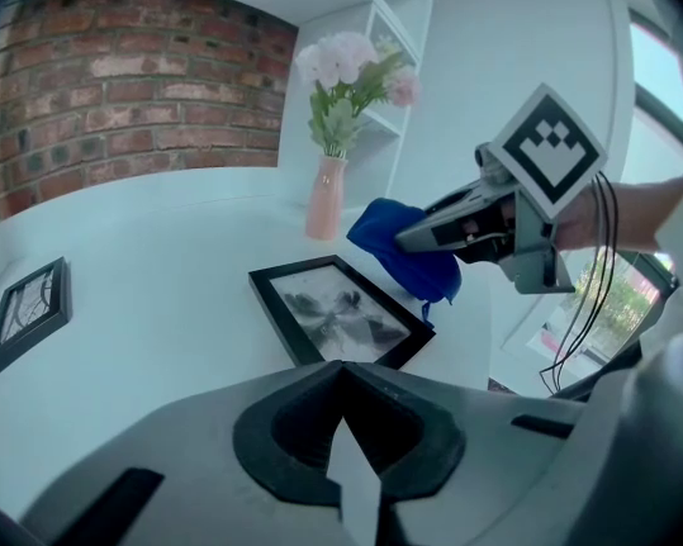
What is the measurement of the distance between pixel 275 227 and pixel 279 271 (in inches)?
6.25

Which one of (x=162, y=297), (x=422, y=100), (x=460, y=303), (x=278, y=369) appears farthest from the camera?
(x=422, y=100)

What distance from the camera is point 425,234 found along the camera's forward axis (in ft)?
0.55

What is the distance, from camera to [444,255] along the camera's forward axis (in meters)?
0.19

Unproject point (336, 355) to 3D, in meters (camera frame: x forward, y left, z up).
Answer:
(0.129, 0.003, -0.059)

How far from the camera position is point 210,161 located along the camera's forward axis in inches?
15.91

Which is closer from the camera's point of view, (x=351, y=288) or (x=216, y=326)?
(x=216, y=326)

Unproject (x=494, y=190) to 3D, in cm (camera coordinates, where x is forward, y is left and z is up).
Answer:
(11.5, -11.5, 6.2)

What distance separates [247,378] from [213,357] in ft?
0.10

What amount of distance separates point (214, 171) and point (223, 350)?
17.33 inches

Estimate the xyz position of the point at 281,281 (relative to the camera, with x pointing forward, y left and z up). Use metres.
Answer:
(0.185, 0.059, -0.009)

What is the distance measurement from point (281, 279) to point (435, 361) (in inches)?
6.42

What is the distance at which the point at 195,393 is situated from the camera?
0.292ft

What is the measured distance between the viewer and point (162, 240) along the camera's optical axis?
0.716 ft

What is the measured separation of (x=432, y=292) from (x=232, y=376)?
202mm

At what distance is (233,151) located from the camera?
0.44 meters

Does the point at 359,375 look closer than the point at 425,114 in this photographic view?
Yes

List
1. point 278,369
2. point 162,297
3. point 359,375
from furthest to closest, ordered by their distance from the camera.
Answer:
point 162,297, point 278,369, point 359,375

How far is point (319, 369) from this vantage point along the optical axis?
0.10m

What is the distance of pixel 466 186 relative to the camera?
171 millimetres

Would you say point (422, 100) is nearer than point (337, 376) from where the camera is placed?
No

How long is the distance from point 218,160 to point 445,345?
0.63 m

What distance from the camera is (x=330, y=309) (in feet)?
0.55
